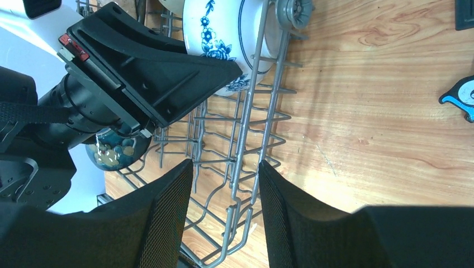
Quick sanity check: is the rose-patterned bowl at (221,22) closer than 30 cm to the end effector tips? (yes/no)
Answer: yes
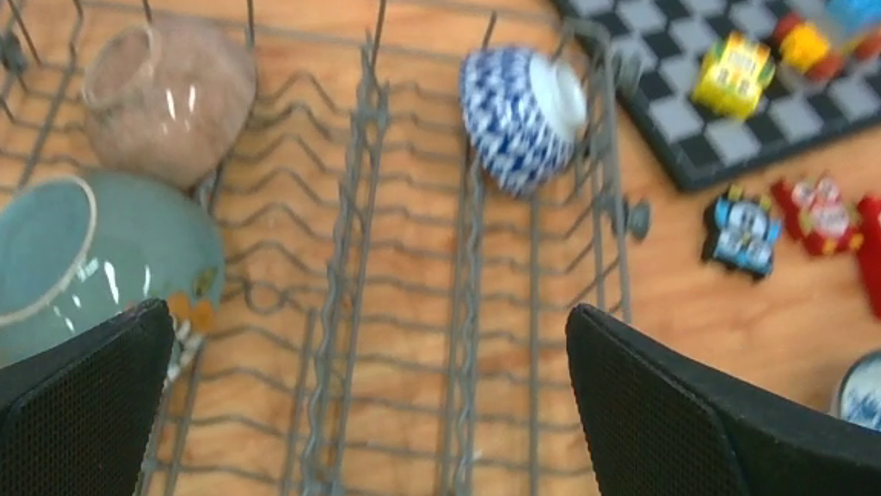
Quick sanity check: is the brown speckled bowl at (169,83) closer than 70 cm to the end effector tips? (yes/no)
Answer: yes
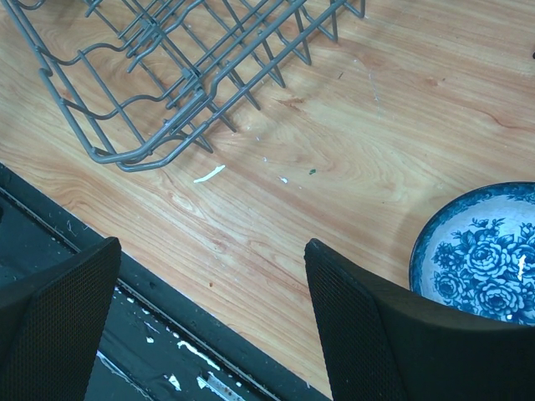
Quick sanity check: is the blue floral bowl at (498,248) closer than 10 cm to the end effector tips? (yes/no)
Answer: no
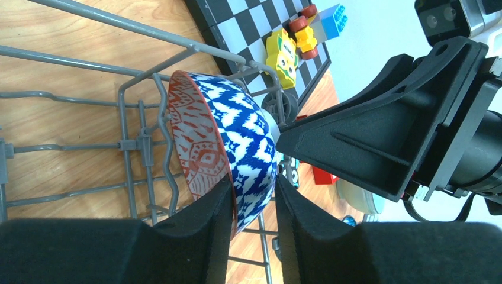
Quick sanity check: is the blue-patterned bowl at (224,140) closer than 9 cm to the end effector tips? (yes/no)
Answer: yes
